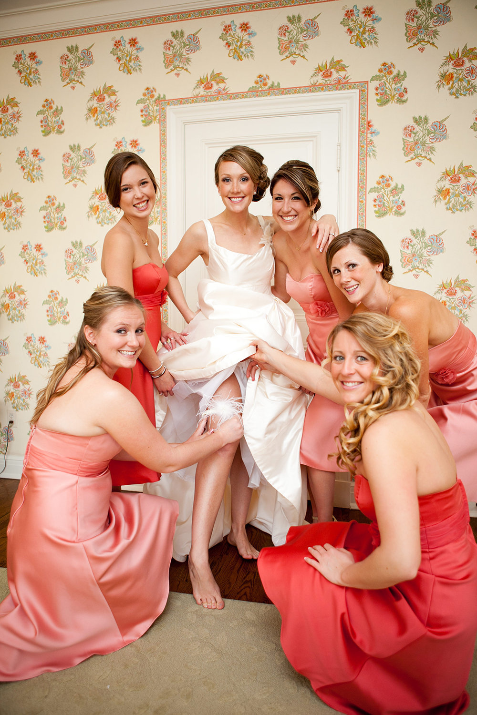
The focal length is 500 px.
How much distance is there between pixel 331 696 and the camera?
1.52 meters

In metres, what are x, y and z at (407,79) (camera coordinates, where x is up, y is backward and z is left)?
(1.74, -3.11, -1.06)

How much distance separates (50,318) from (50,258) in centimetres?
46

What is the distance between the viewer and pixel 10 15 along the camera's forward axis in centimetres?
368

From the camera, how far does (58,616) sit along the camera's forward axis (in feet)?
5.53

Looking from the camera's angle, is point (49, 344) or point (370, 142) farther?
point (49, 344)

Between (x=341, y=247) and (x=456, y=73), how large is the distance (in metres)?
1.87

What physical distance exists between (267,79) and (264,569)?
10.0 ft

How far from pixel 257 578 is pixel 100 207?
2759mm

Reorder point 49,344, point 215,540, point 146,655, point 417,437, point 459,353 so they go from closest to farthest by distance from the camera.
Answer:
point 417,437 → point 146,655 → point 459,353 → point 215,540 → point 49,344

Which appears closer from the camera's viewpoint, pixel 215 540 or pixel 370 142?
pixel 215 540

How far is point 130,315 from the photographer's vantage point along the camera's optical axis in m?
1.88

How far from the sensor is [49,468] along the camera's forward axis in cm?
175

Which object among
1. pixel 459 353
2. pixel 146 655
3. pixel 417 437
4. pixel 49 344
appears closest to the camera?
pixel 417 437

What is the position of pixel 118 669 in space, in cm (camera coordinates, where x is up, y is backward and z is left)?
(-105, -167, 41)

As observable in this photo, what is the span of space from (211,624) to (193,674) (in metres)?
0.27

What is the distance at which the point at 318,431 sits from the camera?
91.4 inches

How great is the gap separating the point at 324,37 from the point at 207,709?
3615 millimetres

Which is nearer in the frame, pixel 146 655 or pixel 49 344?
pixel 146 655

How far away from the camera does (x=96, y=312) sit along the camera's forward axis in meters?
1.87

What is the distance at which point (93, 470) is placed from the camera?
1810 mm

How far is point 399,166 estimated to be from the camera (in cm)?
317

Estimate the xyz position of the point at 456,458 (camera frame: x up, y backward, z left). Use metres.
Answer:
(-0.44, -2.15, -0.95)
